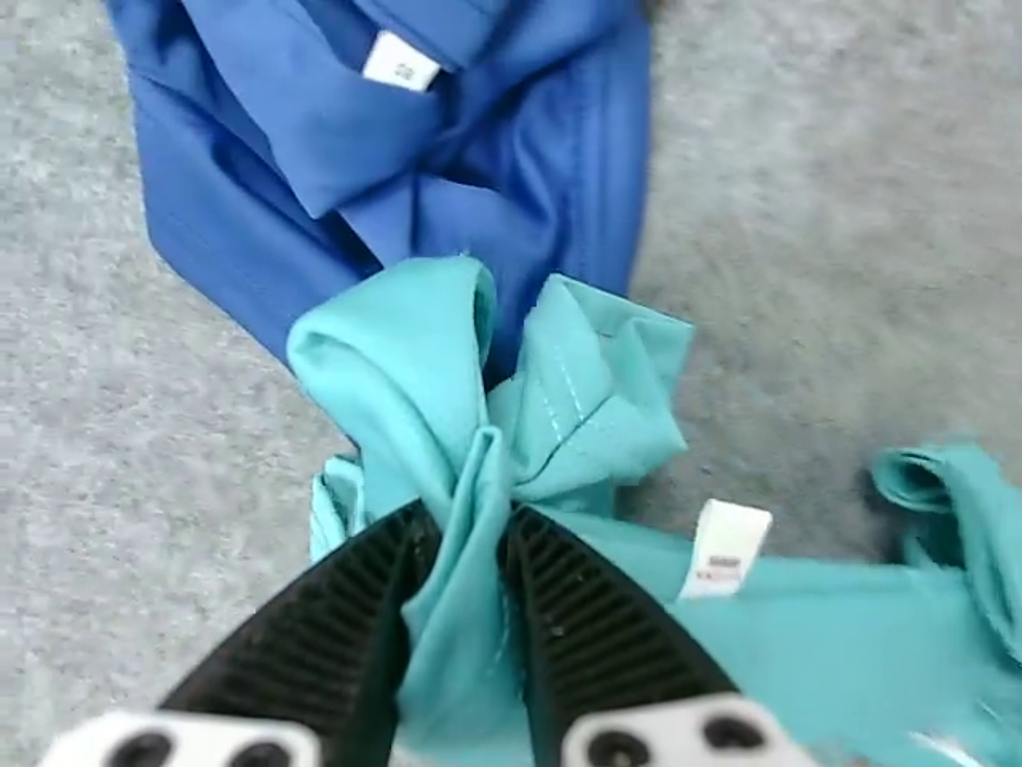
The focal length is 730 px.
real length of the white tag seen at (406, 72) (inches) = 0.6
